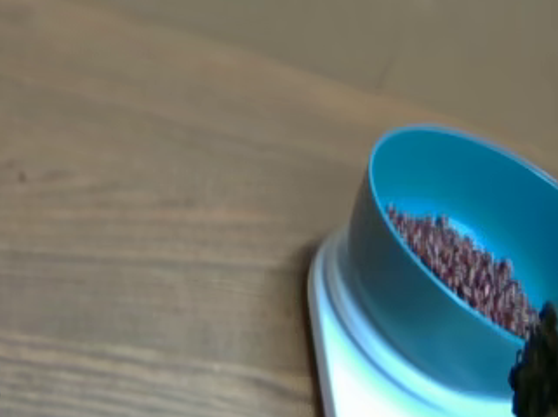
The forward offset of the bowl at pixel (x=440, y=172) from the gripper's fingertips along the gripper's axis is 26.0 centimetres.
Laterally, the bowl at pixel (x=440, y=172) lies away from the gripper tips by 11.5 centimetres to the right.
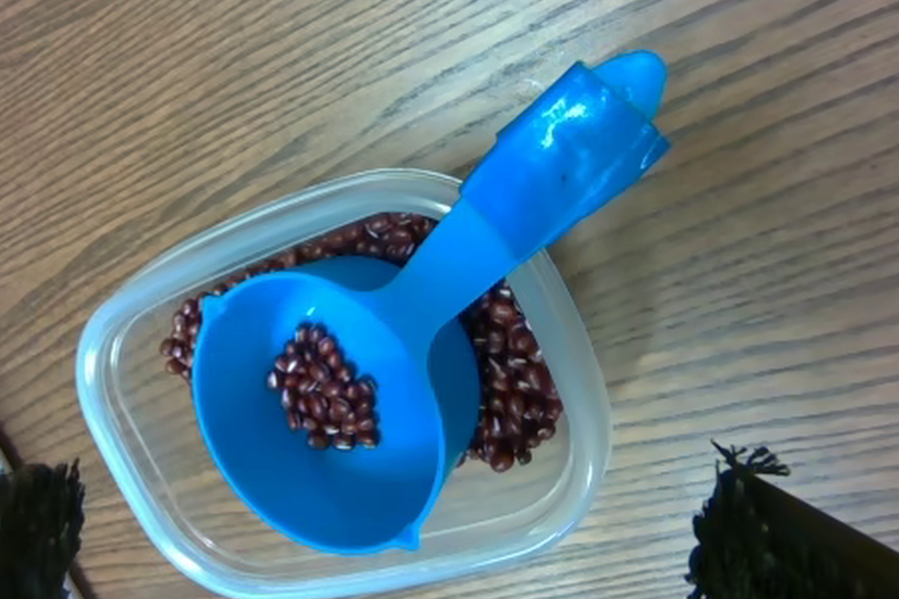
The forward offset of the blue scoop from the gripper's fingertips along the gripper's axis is 8.9 centimetres.
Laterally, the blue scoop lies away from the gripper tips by 1.8 centimetres to the left.
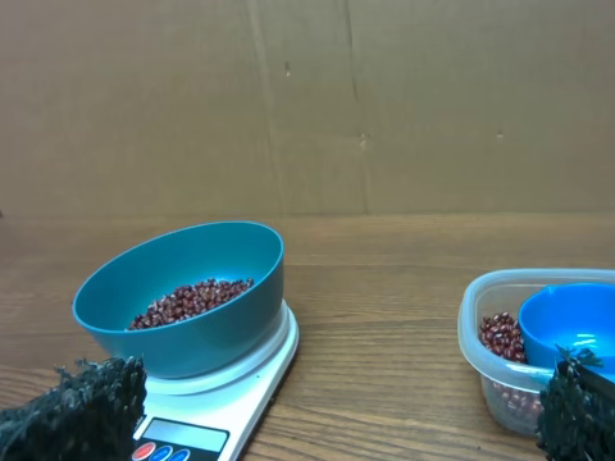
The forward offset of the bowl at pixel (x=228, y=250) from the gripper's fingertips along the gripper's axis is 30.1 centimetres.
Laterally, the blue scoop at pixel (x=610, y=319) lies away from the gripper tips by 18.8 centimetres to the right.
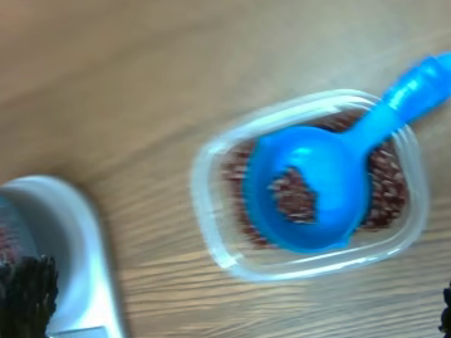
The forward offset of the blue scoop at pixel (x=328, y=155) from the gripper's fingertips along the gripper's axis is 19.7 centimetres.
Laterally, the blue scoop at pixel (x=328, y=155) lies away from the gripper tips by 5.2 centimetres to the right.
